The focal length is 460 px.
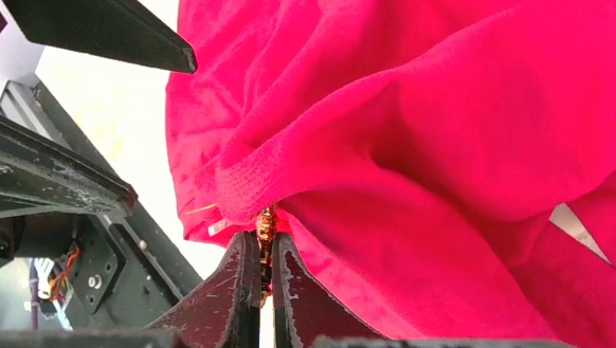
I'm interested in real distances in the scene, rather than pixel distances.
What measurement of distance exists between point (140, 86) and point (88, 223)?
150 millimetres

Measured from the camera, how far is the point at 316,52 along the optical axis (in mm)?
226

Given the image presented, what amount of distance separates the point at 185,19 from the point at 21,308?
0.39 m

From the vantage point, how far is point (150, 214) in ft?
1.36

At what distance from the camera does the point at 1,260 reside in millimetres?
394

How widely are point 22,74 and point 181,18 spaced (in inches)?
14.76

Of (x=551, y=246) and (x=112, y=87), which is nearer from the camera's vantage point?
(x=551, y=246)

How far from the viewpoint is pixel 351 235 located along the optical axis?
17.4 cm

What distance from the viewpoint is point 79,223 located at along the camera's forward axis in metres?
0.46

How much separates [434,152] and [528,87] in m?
0.05

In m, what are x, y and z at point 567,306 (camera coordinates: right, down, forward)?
(0.121, 0.062, 0.220)

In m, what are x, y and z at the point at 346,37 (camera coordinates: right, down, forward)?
(0.019, -0.070, 0.238)

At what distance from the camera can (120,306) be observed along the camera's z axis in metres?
0.42

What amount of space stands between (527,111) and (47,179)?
18.4cm

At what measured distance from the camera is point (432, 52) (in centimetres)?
19.1

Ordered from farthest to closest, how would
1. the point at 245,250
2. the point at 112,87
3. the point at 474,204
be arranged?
the point at 112,87 → the point at 474,204 → the point at 245,250

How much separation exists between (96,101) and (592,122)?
1.542 feet

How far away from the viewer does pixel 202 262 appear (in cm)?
36.9

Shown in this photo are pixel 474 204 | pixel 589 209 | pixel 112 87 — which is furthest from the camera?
pixel 112 87

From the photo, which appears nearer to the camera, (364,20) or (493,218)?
(493,218)

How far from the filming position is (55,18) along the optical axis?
0.560ft

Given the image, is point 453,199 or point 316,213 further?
point 453,199

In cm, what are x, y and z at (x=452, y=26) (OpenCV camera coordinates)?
(8.3, -8.5, 26.9)
